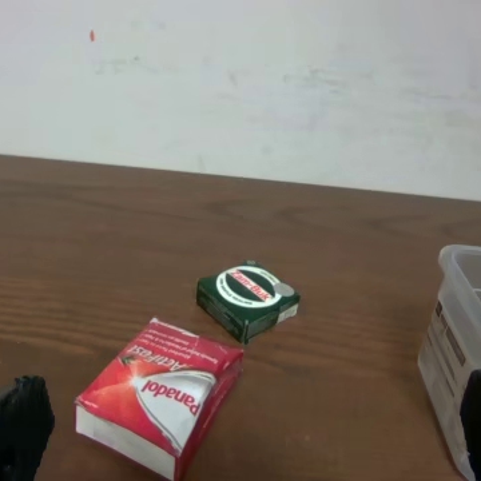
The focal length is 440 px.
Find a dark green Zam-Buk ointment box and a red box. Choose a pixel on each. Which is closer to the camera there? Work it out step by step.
Dark green Zam-Buk ointment box: at (247, 299), depth ~ 34.7 cm
Red box: at (150, 402), depth ~ 24.6 cm
Depths: 24.6 < 34.7
Answer: red box
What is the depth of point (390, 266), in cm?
46.1
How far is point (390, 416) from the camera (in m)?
0.298
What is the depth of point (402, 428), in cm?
29.1
